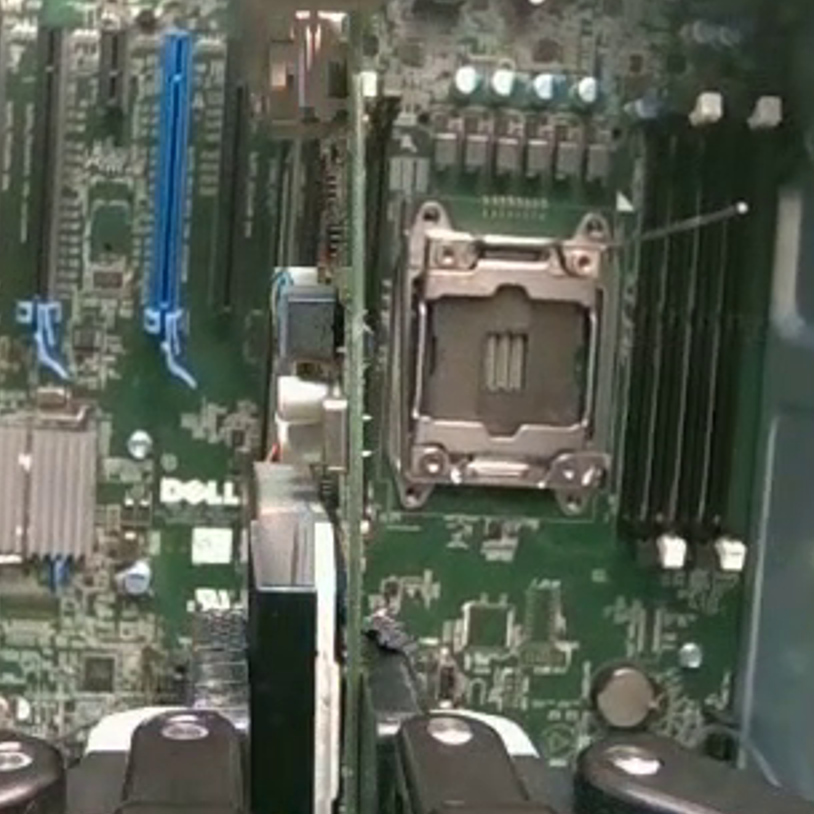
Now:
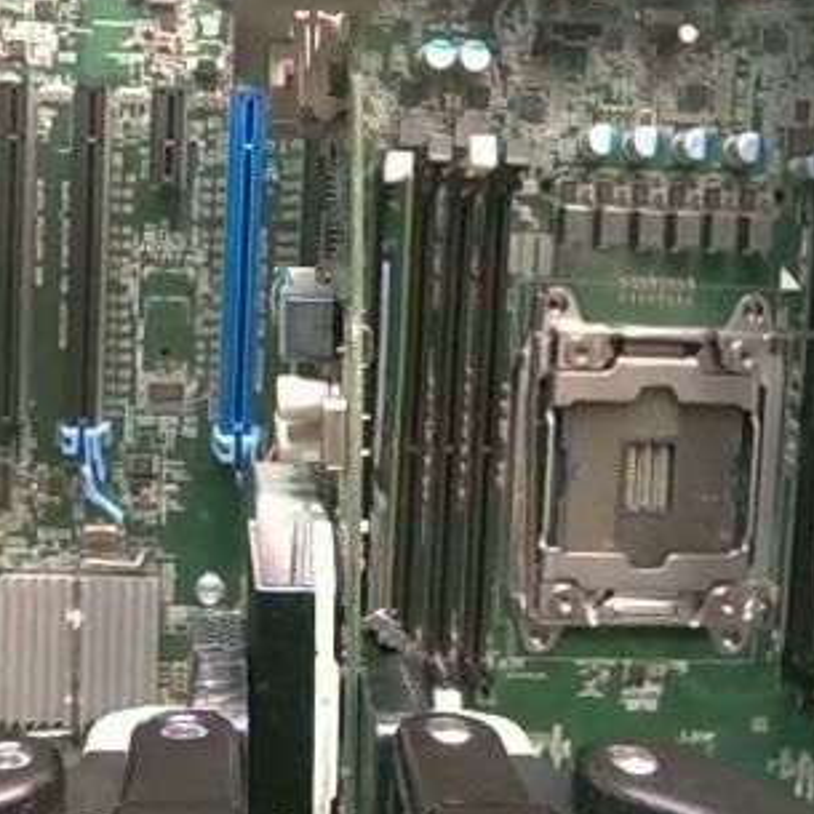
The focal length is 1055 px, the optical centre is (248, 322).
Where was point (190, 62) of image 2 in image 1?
[134, 11]
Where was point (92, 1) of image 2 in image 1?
out of view
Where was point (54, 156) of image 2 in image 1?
[21, 84]
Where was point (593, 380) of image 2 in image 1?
[459, 278]
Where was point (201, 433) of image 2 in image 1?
[135, 314]
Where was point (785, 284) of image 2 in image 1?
[621, 205]
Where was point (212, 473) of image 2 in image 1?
[143, 347]
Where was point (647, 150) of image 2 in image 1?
[504, 90]
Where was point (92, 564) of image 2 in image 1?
[42, 419]
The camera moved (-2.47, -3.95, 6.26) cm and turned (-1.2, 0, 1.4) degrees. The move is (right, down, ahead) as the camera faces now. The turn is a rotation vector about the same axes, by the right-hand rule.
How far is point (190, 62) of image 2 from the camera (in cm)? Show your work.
In image 1: (134, 11)
Lens distortion: small
With the camera's turn undone = (134, 11) rotated by (1.2, 0, -1.4) degrees = (125, -10)
Shift in y = -10 - 62 = -72 px
Pixels from centre = -10 - 322 = -332 px
Depth = (focal length * move down - pixels from centre * move ahead) / shift = (1055 * (-3.95) - (-332) * 6.26) / (-72) = (-4167.25 - (-2078.32)) / (-72) = -2088.93 / (-72) = 29.0 cm
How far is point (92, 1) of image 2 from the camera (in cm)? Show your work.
In image 1: out of view, so can't triangulate
Estimated depth ~ 28.0 cm
